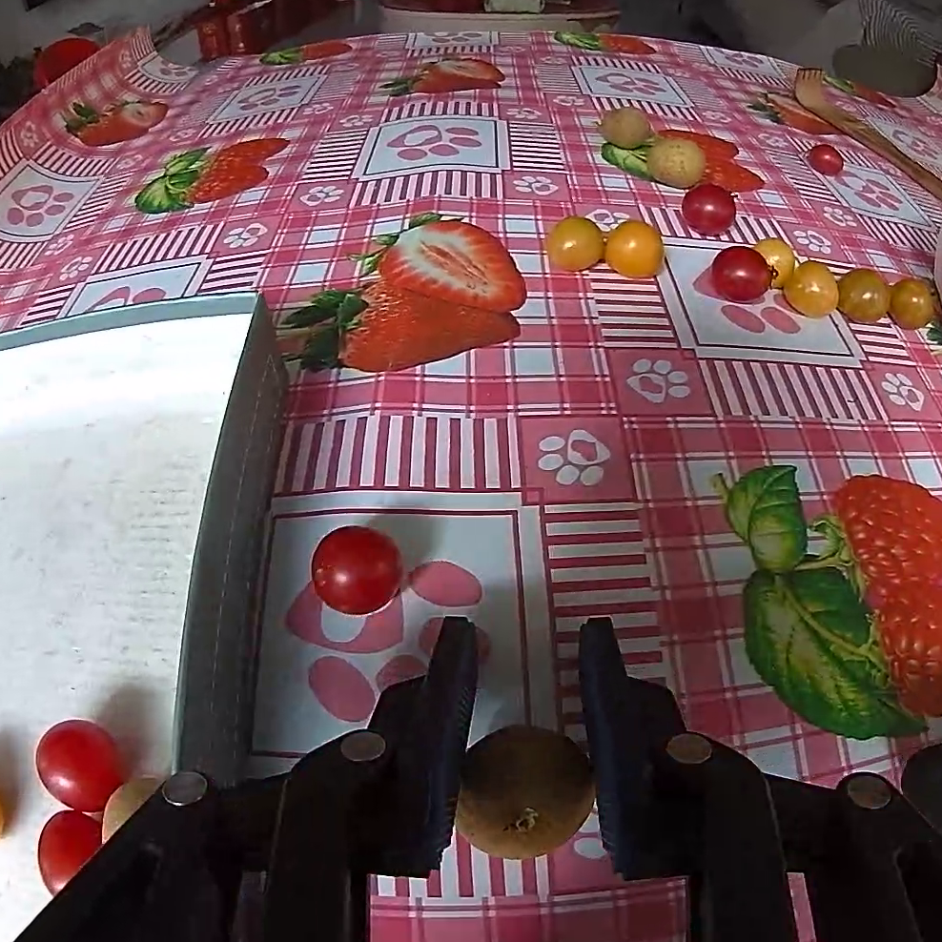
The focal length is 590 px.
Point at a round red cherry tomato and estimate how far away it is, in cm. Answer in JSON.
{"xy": [358, 568], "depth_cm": 12.3}
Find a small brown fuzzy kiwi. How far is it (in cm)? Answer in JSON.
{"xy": [524, 804], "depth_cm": 9.3}
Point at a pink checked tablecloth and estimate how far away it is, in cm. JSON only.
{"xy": [713, 444], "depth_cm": 16.2}
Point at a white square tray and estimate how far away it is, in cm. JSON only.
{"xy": [232, 521], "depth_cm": 11.6}
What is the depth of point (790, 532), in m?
0.15
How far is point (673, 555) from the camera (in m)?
0.14
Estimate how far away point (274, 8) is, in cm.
204.5
